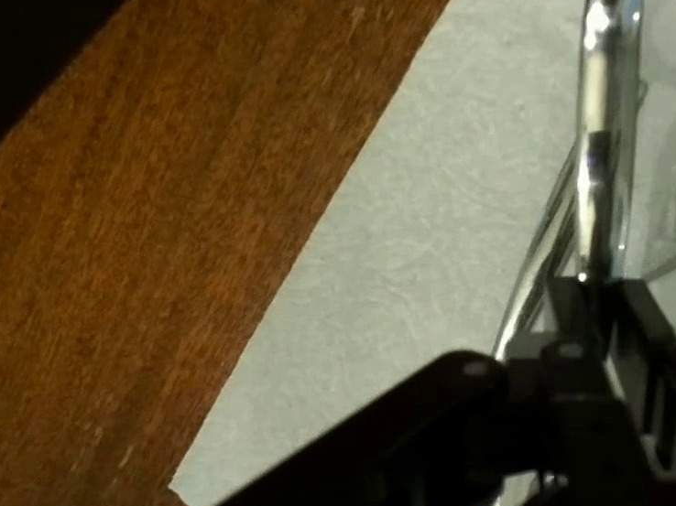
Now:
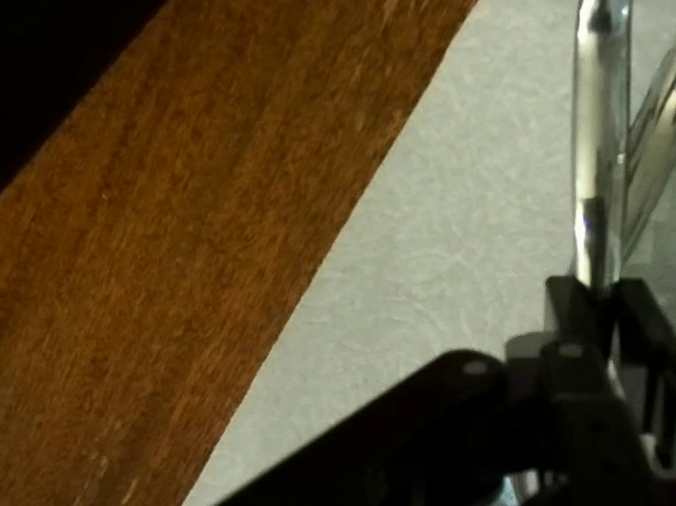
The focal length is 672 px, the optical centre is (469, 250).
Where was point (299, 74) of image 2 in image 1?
[271, 75]
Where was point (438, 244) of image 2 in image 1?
[409, 236]
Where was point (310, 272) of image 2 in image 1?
[290, 259]
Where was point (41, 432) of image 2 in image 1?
[31, 406]
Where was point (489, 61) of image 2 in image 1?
[452, 72]
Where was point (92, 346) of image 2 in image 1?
[77, 327]
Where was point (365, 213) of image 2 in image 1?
[341, 207]
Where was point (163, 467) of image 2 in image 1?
[158, 433]
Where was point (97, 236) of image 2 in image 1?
[74, 224]
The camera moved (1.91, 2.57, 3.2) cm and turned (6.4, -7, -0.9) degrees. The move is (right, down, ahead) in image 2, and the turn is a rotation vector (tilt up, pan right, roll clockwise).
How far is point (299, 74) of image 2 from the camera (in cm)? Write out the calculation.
Match in image 1: (271, 75)
Lens distortion: small
Without the rotation = (271, 75) rotated by (-6.4, 7, 0.9) degrees = (363, 155)
Parallax in y = 155 − 74 = 81 px
Pixels from centre = 155 − 250 = -95 px
Depth = (focal length × move down − pixels from centre × move ahead) ÷ parallax = (672 × 2.57 − (-95) × 3.2) ÷ 81 = (1727.04 − (-304)) ÷ 81 = 2031.04 ÷ 81 = 25.1 cm
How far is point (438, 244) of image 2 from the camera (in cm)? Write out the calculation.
Match in image 1: (409, 236)
Lens distortion: small
Without the rotation = (409, 236) rotated by (-6.4, 7, 0.9) degrees = (491, 311)
Parallax in y = 311 − 244 = 67 px
Pixels from centre = 311 − 250 = 61 px
Depth = (focal length × move down − pixels from centre × move ahead) ÷ parallax = (672 × 2.57 − 61 × 3.2) ÷ 67 = (1727.04 − 195.2) ÷ 67 = 1531.84 ÷ 67 = 22.9 cm
